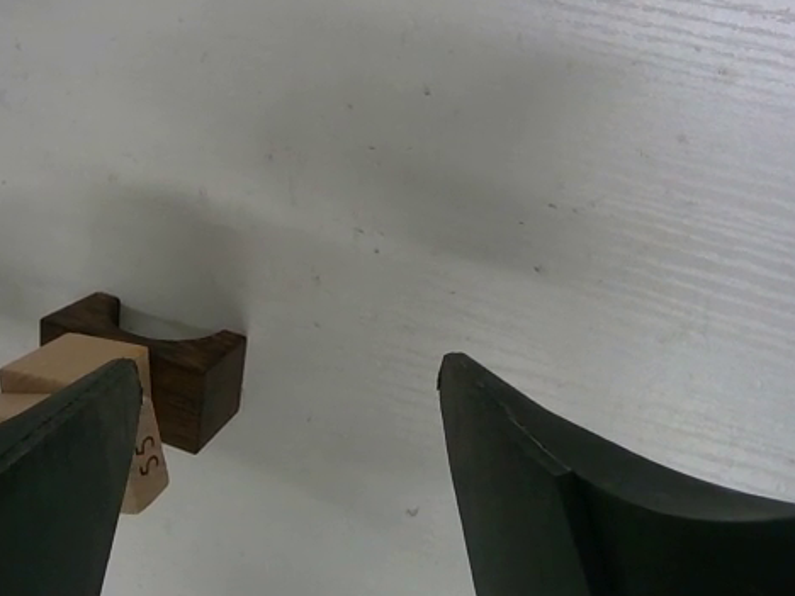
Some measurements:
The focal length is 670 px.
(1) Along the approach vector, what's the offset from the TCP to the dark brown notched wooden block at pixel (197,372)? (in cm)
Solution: Still 2.5 cm.
